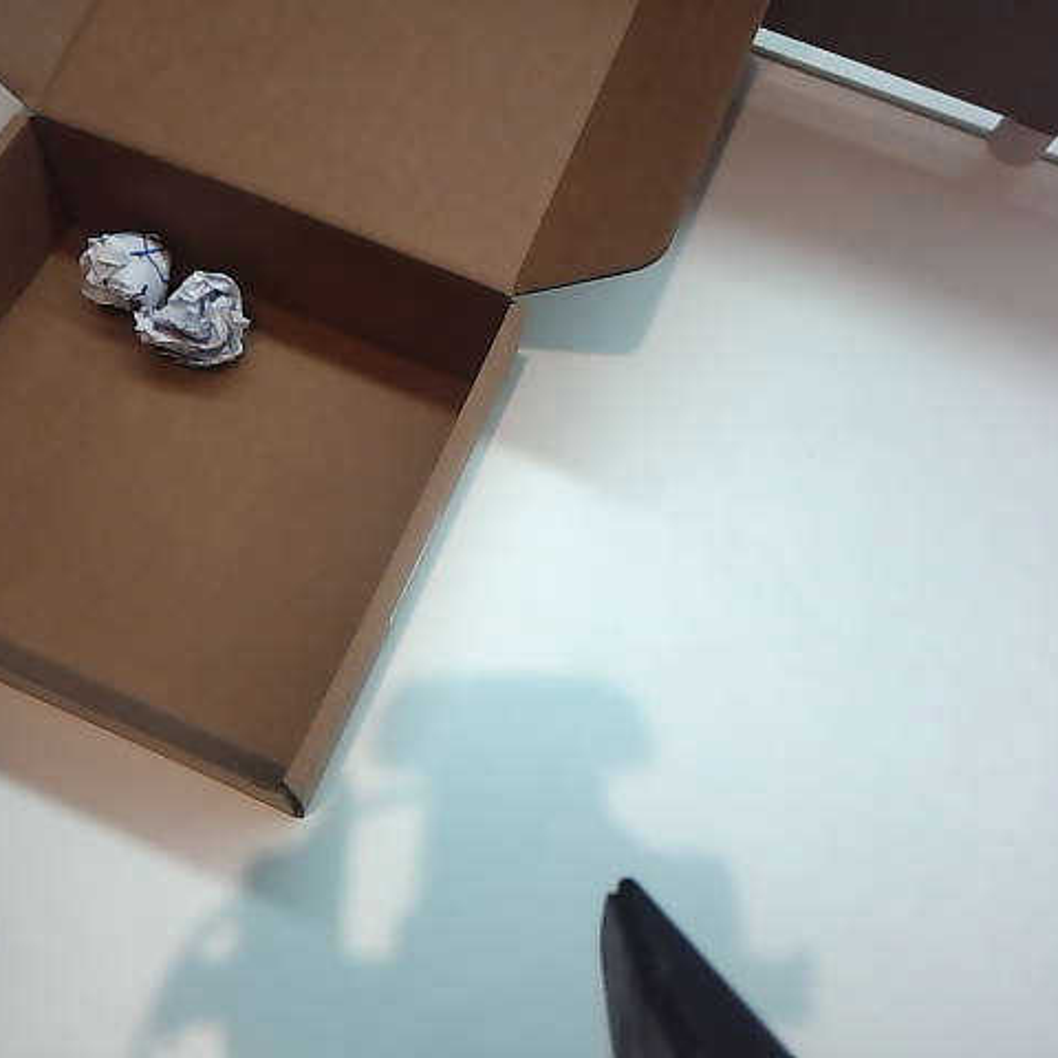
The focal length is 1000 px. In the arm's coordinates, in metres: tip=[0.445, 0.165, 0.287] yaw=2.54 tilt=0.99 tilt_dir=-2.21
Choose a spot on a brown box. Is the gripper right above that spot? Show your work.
Brown box: pixel (170, 549)
Going straight down, the gripper lands at: (328, 975)
Offset right in the image ≈ -0.065 m
Offset up in the image ≈ 0.143 m
Image right, in the arm's axes = (cos(yaw), sin(yaw)) = (cos(2.54), sin(2.54)) = (-0.824, 0.566)
Image up, in the arm's axes = (-sin(yaw), cos(yaw)) = (-0.566, -0.824)
Move = offset right * image right + offset up * image up = -0.065 * (-0.824, 0.566) + 0.143 * (-0.566, -0.824) = (-0.027, -0.155) m
Goal = tip + move = (0.445, 0.165) + (-0.027, -0.155) = (0.418, 0.010) m
Distance to move = sqrt((-0.027)^2 + (-0.155)^2) = 0.157 m
Lined up (within 0.02 m)? 0.157 >= 0.02, so no
